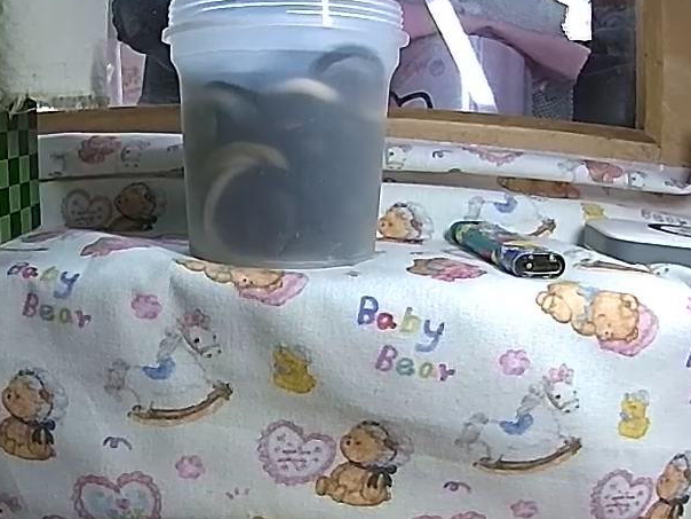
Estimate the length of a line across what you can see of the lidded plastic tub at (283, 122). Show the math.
Real span ≈ 8.0 cm
Edge pixels: (180, 123), (385, 128)
Apparent span = √((385 − 180)² + (128 − 123)²) = 205 px
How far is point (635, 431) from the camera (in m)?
0.245
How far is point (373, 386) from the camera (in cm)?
24.9
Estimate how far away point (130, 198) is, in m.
0.352
